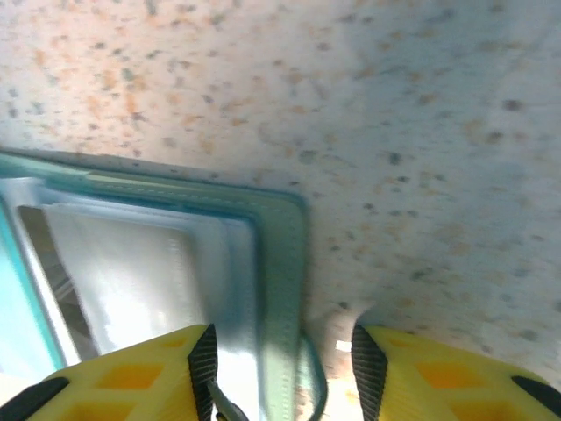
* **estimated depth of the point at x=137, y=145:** 8.6 cm
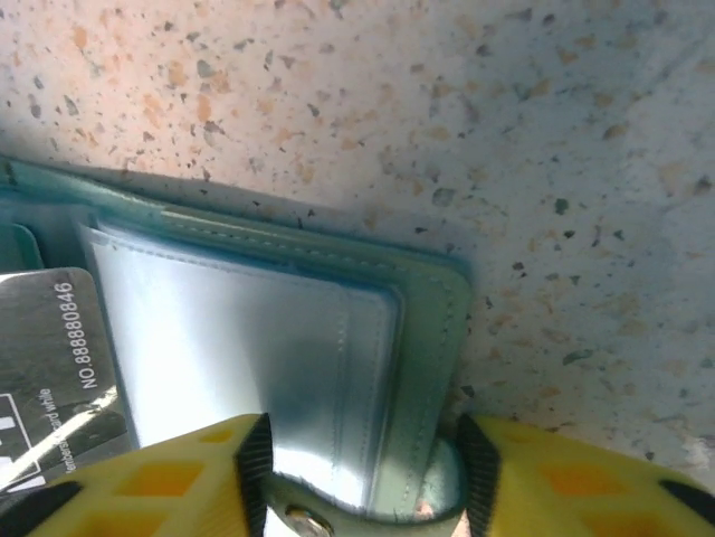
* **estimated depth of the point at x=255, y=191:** 8.1 cm
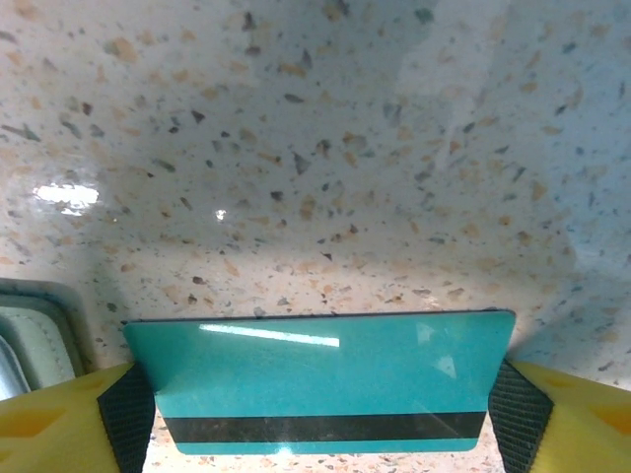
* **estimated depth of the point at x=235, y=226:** 7.0 cm
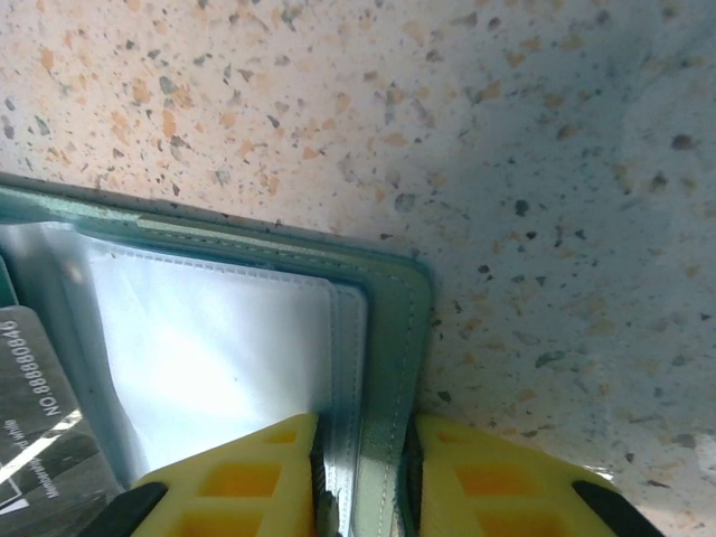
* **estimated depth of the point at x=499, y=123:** 6.2 cm
